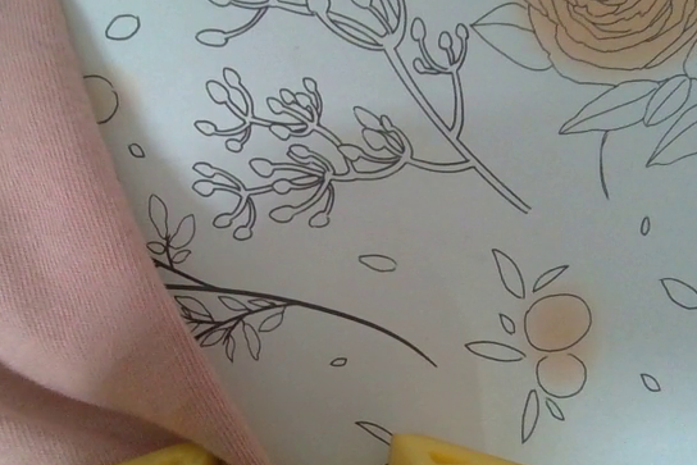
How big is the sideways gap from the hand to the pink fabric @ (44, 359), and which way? Around 4.6 centimetres to the left.
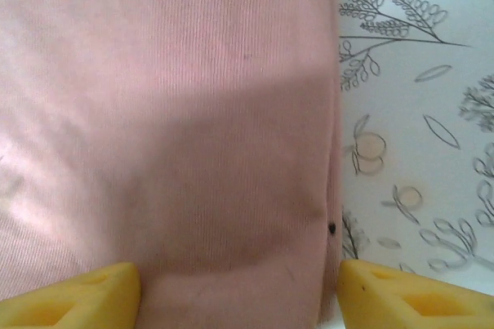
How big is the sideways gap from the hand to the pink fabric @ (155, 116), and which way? Around 2.8 centimetres to the left.
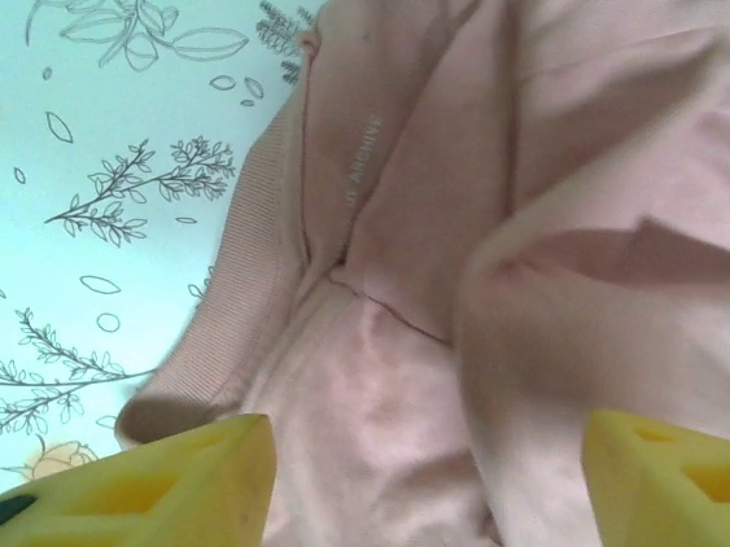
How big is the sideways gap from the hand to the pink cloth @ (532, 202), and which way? Around 2.8 centimetres to the right.
